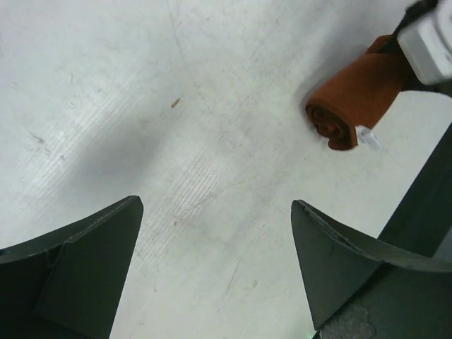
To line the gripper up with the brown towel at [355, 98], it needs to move 13.7 cm to the right.
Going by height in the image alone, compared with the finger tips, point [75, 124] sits higher.
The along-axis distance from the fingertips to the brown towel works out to 15.9 cm.
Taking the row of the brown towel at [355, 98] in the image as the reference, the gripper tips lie below it.
